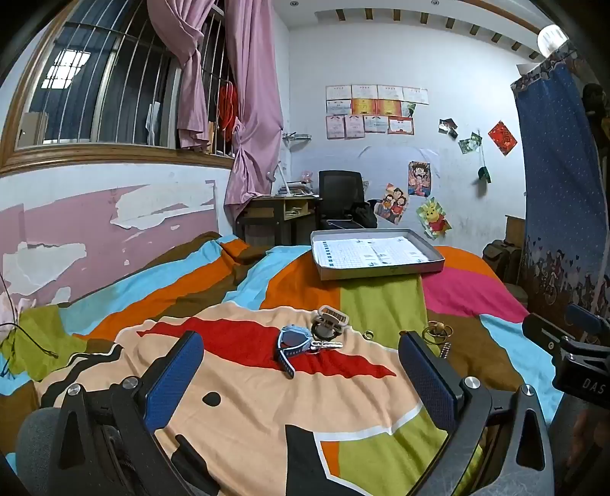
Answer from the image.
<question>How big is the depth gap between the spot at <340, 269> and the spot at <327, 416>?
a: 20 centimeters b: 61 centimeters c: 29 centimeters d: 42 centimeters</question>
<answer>c</answer>
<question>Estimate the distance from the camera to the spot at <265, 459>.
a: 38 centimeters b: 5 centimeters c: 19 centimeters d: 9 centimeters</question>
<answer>c</answer>
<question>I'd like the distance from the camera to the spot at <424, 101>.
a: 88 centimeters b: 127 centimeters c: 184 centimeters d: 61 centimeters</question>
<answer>c</answer>
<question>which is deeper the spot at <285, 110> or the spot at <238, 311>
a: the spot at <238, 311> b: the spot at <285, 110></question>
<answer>b</answer>
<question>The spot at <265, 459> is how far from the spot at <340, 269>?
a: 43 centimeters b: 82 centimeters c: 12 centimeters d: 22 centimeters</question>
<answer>a</answer>
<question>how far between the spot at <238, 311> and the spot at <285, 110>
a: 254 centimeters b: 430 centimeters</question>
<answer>a</answer>
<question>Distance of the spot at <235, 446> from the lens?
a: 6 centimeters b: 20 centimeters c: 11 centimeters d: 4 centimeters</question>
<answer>b</answer>
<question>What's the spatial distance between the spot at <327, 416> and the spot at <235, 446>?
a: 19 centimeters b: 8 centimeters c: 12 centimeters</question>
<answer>c</answer>
